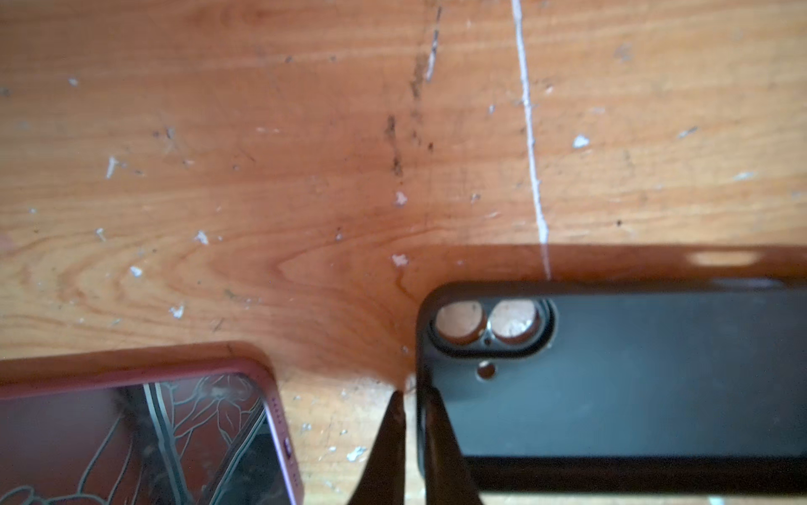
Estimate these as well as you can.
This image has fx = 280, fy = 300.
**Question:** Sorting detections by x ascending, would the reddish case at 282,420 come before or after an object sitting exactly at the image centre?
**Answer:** Before

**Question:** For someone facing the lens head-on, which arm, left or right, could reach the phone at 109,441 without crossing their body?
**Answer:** Right

